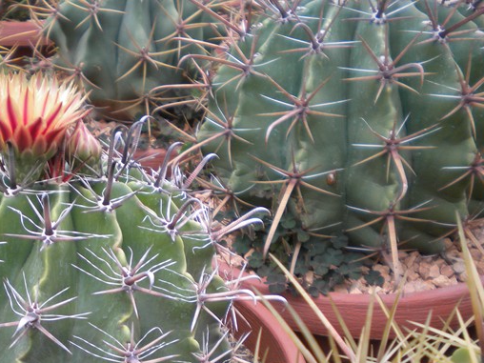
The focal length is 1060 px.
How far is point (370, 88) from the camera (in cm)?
72.0
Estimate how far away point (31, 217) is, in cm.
55.1
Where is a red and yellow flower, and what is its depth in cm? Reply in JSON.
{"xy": [31, 114], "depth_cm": 53.7}
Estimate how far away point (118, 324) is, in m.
0.542
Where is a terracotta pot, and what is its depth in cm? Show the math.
Pixel: (361, 309)
Edges: (220, 272), (472, 311)
Apparent size = √((472 − 220)² + (311 − 272)²) = 255 px
Real size ≈ 18.1 cm
Depth = focal length × real size ÷ apparent size = 1060 × 18.1 ÷ 255 = 75.2 cm
